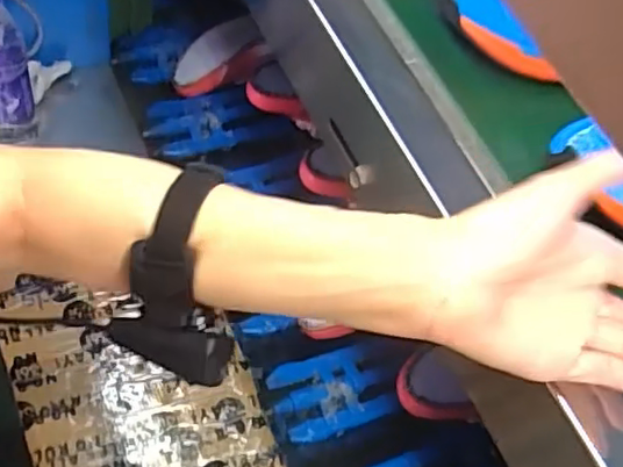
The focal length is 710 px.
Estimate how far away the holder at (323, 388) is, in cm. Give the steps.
Opposite edges: (269, 413), (395, 376)
Physical span ≈ 14.8 cm
Span in the image = √((395 - 269)² + (413 - 376)²) = 131 px
Depth = focal length × physical span / span in the image = 710 × 14.8 / 131 = 80.2 cm
